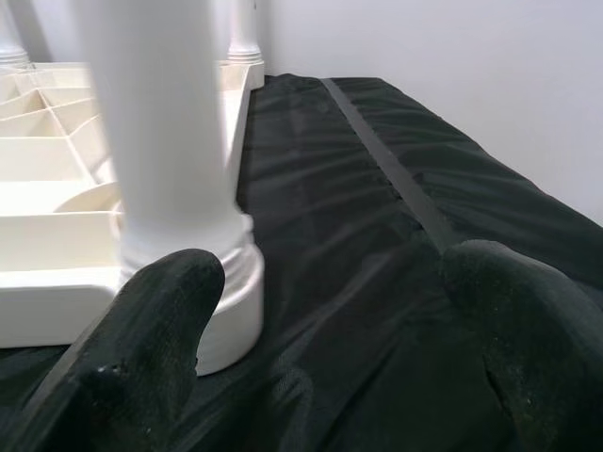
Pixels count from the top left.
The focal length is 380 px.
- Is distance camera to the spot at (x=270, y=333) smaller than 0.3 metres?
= Yes
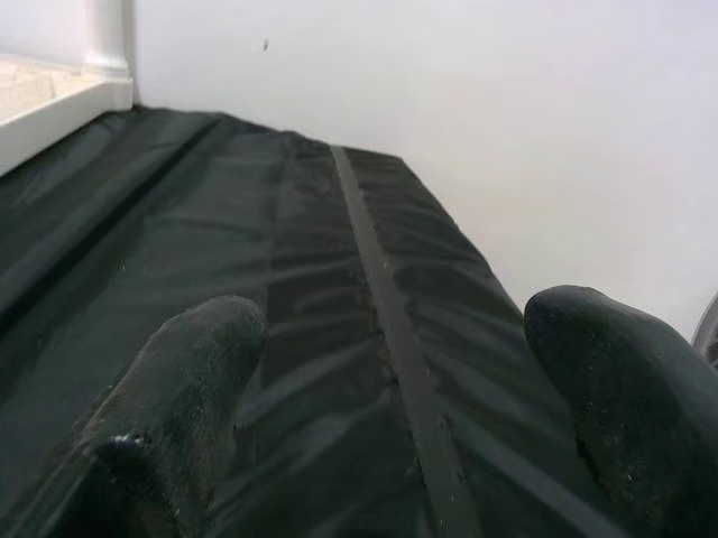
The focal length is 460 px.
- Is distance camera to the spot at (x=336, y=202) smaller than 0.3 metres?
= No
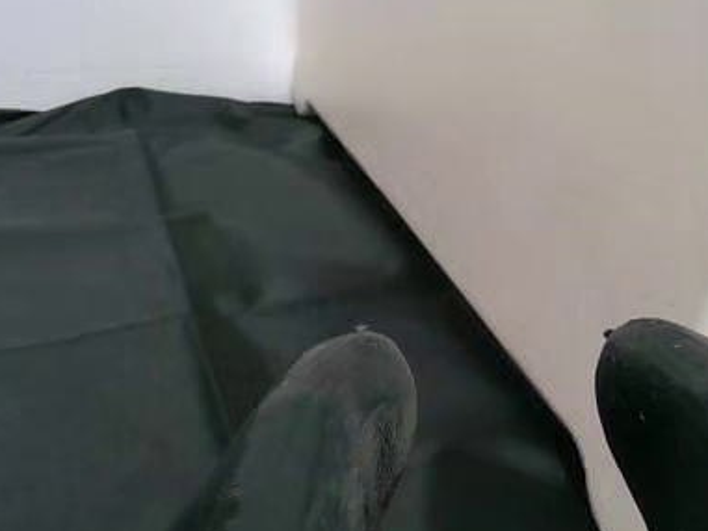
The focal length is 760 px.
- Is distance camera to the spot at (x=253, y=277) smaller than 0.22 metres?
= No
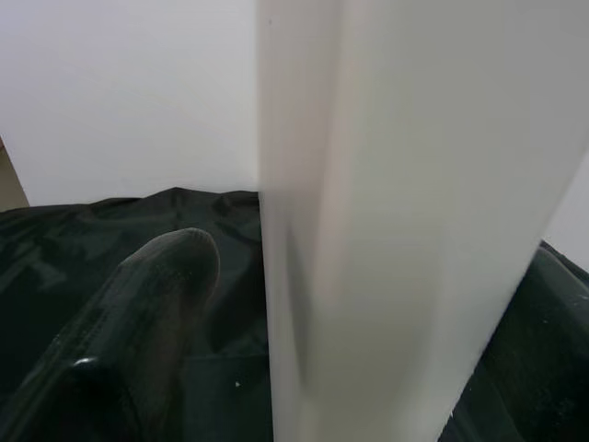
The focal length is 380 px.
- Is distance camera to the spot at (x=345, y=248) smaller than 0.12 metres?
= Yes
